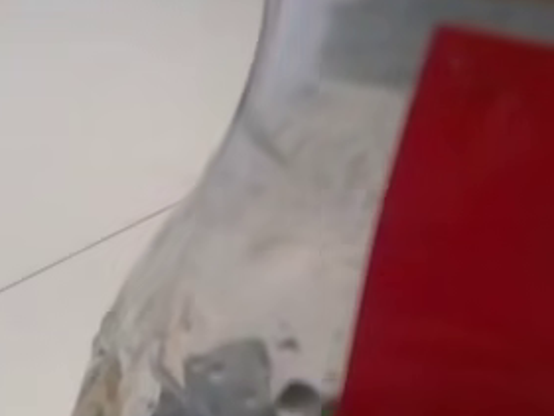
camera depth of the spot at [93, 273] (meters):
0.337
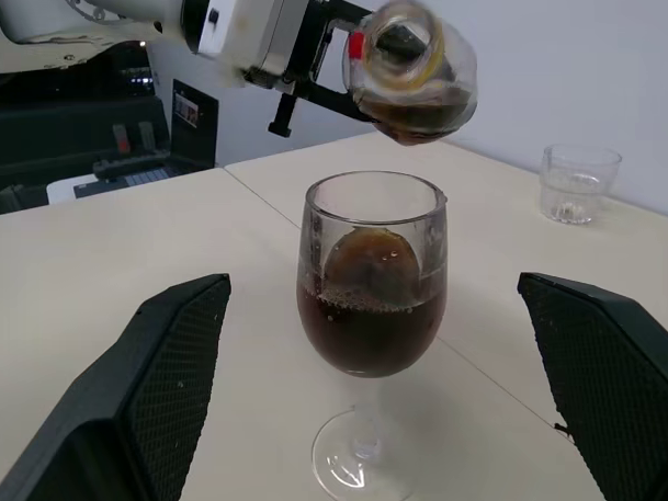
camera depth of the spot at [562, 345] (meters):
0.085
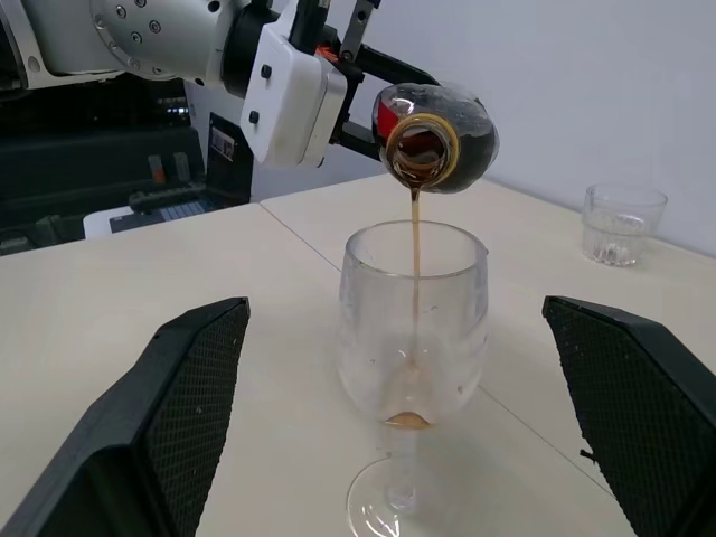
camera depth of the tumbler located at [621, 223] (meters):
0.490
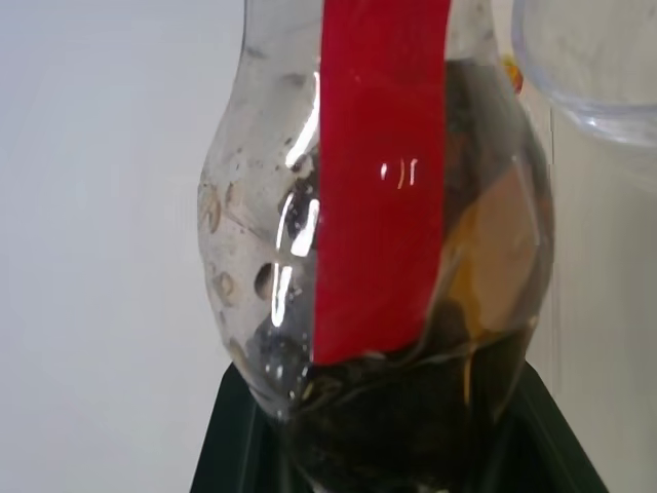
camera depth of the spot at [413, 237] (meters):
0.064
